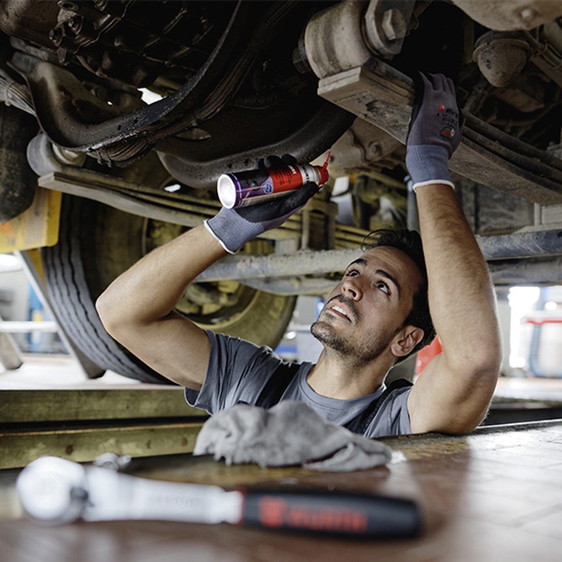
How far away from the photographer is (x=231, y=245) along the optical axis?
1.67 m

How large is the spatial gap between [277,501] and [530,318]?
9.32 m

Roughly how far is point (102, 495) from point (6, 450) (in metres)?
1.99

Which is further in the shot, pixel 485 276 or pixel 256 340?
pixel 256 340

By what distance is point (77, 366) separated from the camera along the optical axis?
521 cm

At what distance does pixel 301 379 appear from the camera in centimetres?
182

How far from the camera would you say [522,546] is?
0.70 meters

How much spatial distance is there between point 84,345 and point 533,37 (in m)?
2.50

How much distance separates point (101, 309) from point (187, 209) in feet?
3.16

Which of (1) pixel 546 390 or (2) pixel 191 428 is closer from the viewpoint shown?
(2) pixel 191 428

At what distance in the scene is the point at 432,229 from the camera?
146 centimetres

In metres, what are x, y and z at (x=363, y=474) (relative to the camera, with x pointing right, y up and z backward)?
(0.13, -0.29, -0.97)

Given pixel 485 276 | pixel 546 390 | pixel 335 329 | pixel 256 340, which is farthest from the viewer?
pixel 546 390

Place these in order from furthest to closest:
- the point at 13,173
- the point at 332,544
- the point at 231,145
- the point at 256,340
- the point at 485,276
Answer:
1. the point at 256,340
2. the point at 13,173
3. the point at 231,145
4. the point at 485,276
5. the point at 332,544

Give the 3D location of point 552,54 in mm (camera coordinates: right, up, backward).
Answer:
(785, 654, -1839)

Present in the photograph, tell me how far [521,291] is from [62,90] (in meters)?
7.58

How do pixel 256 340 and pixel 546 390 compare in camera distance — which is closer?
pixel 256 340

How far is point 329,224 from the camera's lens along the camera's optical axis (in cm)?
314

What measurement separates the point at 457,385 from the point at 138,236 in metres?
2.09

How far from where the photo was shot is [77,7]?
1.50 meters

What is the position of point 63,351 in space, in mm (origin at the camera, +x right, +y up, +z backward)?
(-4061, -1318, -11914)

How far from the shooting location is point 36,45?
205cm

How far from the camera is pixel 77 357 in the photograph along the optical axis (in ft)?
11.5
